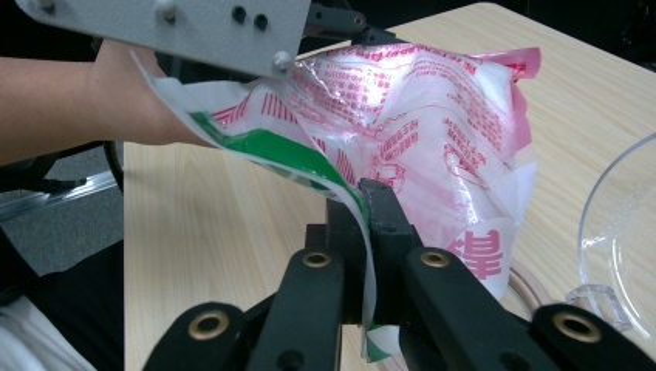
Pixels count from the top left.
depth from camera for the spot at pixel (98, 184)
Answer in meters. 1.360
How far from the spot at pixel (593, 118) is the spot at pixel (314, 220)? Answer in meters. 0.310
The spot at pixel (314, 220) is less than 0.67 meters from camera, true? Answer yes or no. yes
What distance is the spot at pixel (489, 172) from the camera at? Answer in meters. 0.146
